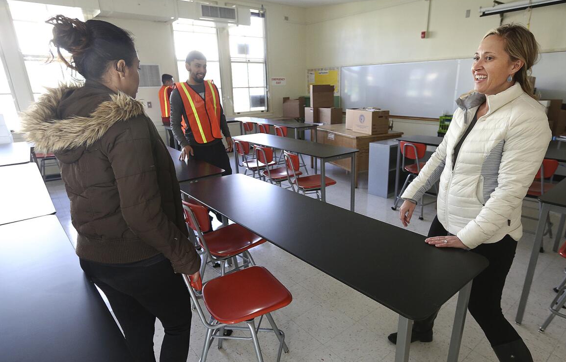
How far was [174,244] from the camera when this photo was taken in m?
1.02

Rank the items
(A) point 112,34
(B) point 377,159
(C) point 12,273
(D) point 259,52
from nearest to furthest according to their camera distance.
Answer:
(A) point 112,34 < (C) point 12,273 < (B) point 377,159 < (D) point 259,52

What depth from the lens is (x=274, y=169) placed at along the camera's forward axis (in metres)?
3.85

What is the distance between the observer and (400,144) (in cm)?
353

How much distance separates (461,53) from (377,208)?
11.6ft

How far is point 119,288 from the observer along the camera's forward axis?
1.06 meters

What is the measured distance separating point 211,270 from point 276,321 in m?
0.87

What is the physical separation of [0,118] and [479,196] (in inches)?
218

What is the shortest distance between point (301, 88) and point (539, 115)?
24.7ft

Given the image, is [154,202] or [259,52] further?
[259,52]

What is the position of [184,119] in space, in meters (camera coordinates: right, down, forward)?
(-0.88, -0.55, 2.78)

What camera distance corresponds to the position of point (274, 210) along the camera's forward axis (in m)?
1.64

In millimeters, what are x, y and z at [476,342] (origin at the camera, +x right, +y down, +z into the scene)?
(1067, 886, 1687)

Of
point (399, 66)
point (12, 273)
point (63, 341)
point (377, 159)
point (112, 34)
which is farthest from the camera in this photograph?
point (399, 66)

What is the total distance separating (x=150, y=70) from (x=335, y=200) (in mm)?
4569

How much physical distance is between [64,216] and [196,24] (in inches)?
181

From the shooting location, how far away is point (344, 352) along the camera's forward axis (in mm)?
1661

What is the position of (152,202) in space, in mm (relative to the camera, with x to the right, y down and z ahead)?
(-395, 64, 944)

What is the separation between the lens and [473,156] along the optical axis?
3.79 ft

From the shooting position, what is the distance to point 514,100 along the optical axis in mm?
1083

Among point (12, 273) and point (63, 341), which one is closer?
point (63, 341)

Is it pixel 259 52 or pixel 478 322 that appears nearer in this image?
pixel 478 322

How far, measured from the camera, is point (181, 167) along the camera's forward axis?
102 inches
